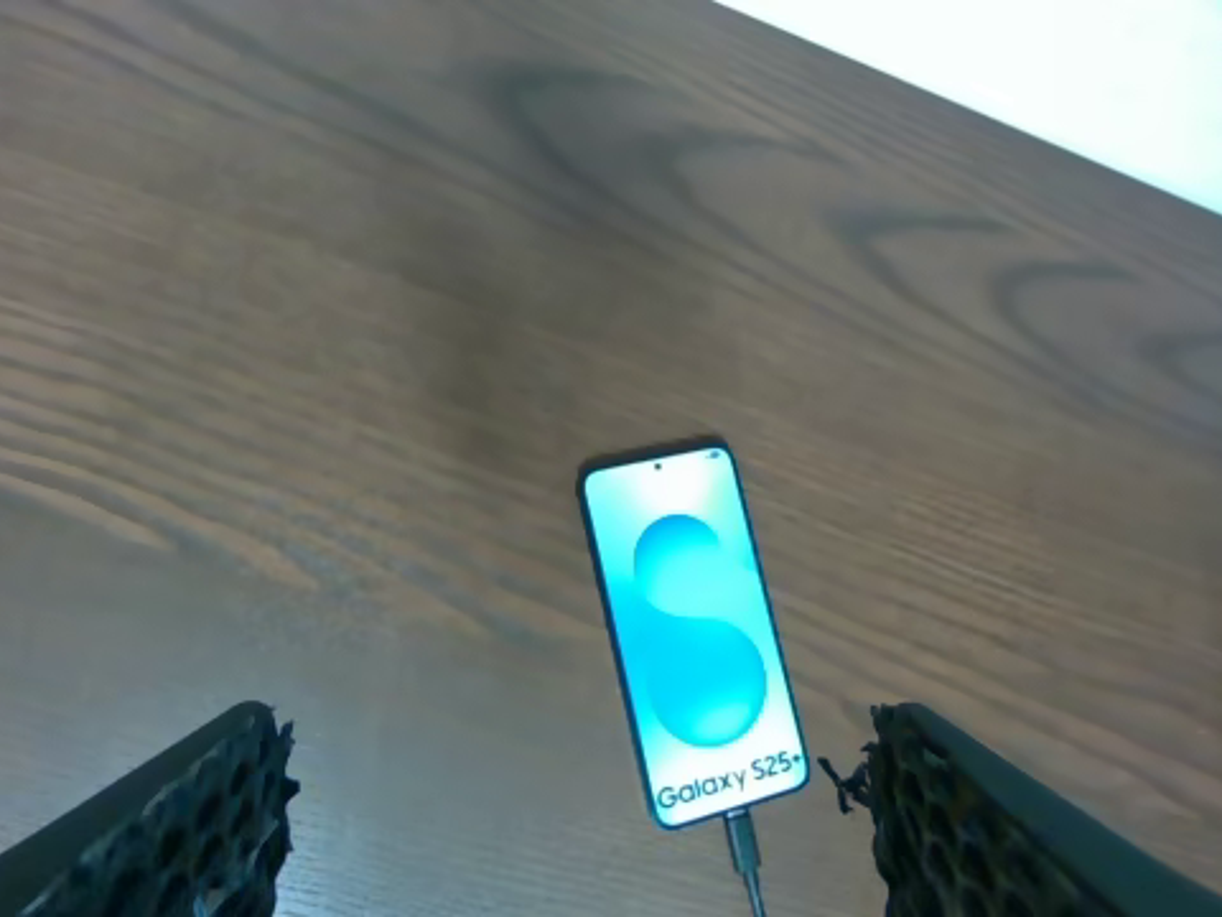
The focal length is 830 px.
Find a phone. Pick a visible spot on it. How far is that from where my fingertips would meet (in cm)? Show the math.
Where the fingertips would meet: at (564, 752), depth ≈ 9.5 cm
Phone: at (703, 673), depth ≈ 36.1 cm
Ahead = object depth − fingertip depth = 36.1 − 9.5 = 26.6 cm
Right of the fingertips ≈ 5.8 cm
Down from the fingertips ≈ 5.9 cm
Distance = √(ahead² + right² + down²) = √(26.6² + 5.8² + 5.9²) = 27.9 cm
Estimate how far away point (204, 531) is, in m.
0.334
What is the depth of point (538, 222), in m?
0.394
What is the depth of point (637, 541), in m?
0.365
